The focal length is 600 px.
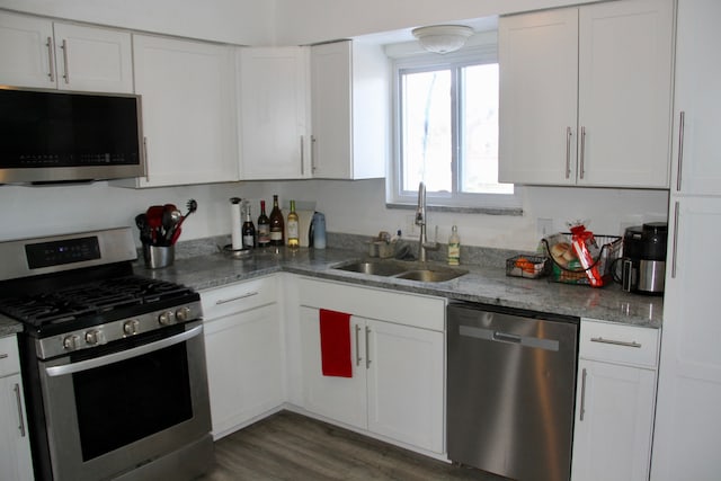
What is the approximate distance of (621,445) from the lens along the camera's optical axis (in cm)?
239

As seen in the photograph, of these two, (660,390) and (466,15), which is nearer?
(660,390)

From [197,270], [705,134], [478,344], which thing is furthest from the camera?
[197,270]

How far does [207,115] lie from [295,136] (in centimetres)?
52

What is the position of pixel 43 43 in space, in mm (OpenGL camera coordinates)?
(-1380, 858, -2619)

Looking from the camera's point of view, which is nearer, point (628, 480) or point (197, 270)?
point (628, 480)

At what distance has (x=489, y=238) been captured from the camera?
129 inches

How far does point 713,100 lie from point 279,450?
2522 millimetres

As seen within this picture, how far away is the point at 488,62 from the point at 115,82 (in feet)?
6.27

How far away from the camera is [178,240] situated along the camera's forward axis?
11.8 feet

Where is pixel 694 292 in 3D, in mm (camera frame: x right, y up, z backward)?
(1216, -189, -2191)

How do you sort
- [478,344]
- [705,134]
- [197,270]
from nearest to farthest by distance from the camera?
[705,134], [478,344], [197,270]

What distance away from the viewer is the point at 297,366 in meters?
3.42

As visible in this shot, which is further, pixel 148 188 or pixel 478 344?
pixel 148 188

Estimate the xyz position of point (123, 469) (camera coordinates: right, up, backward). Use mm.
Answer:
(-1013, -977, -2572)

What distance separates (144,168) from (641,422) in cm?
249

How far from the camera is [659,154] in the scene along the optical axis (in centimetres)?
245

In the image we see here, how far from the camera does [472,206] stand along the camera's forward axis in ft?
11.2

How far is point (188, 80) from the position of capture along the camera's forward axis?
10.5ft

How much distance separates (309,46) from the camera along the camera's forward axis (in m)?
3.49

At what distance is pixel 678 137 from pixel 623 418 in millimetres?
1094

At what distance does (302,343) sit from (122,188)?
1296mm

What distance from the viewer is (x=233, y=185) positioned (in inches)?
153
